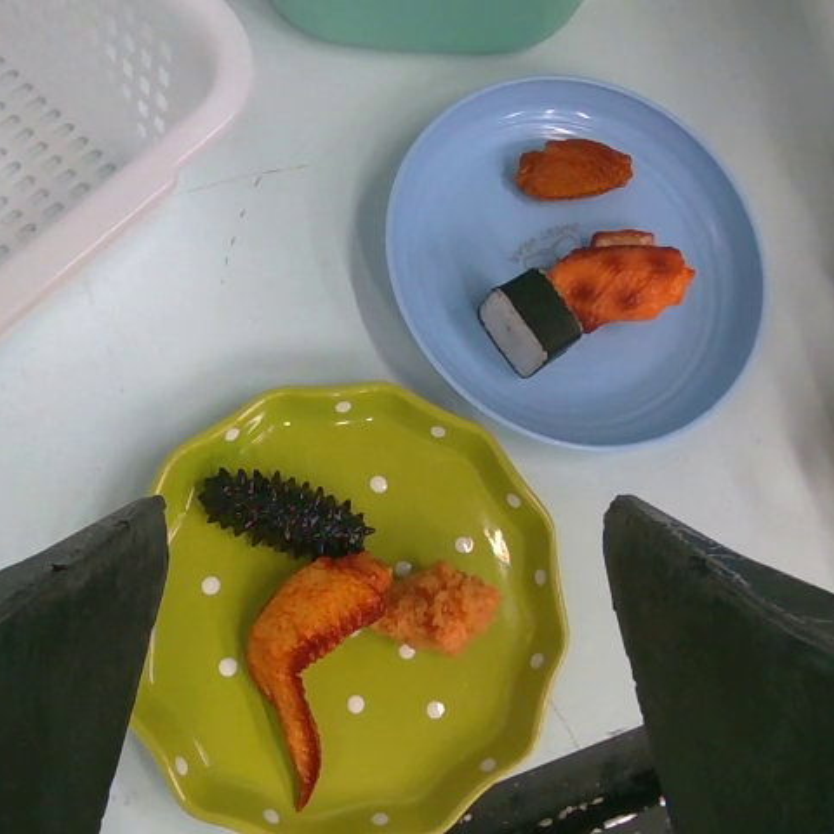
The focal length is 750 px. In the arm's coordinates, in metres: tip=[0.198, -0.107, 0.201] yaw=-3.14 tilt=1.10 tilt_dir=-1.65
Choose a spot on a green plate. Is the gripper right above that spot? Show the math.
Green plate: at (358, 438)
Spot straight below the gripper: (325, 553)
Offset right in the image ≈ 0.016 m
Offset up in the image ≈ 0.053 m
Image right, in the arm's axes = (cos(yaw), sin(yaw)) = (cos(-3.14), sin(-3.14)) = (-1.000, -0.002)
Image up, in the arm's axes = (-sin(yaw), cos(yaw)) = (0.002, -1.000)
Move = offset right × image right + offset up × image up = 0.016 × (-1.000, -0.002) + 0.053 × (0.002, -1.000) = (-0.016, -0.053) m
New position = tip + move = (0.198, -0.107) + (-0.016, -0.053) = (0.182, -0.160) m
Length of the move = √((-0.016)² + (-0.053)²) = 0.055 m
Lined up (within 0.02 m)? 0.055 ≥ 0.02, so no
